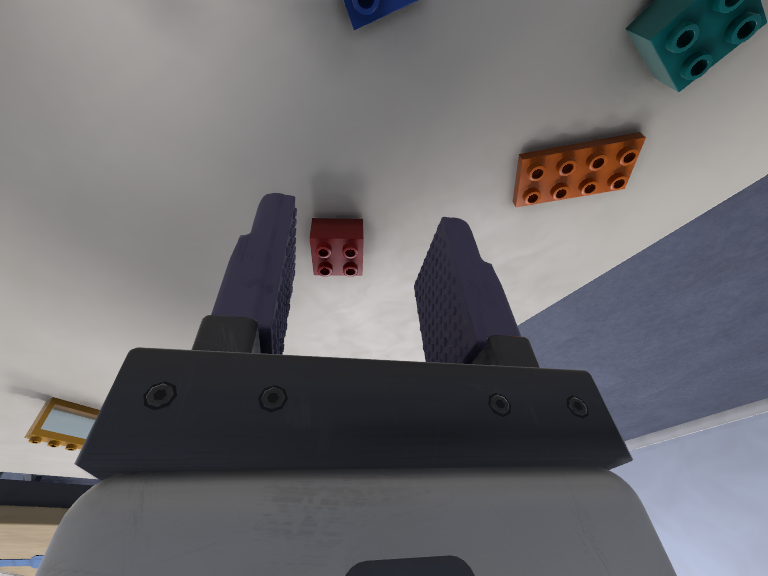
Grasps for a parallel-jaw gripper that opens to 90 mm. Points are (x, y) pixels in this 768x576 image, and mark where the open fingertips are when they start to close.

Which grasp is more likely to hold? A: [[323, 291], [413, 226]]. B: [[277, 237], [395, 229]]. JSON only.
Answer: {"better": "B", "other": "slips"}

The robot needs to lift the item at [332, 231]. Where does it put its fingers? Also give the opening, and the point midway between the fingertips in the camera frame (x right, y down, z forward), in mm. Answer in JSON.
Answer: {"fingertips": [[295, 243], [379, 242]], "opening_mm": 53, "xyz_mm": [-30, -29, 222]}

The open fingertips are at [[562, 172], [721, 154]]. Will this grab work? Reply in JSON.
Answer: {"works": false, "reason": "finger_hits_object"}

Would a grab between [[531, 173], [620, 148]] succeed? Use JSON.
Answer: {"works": false, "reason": "too_narrow"}

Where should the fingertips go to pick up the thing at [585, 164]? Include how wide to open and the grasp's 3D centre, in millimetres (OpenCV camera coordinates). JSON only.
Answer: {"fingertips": [[562, 209], [585, 122]], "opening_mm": 55, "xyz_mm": [108, -67, 197]}

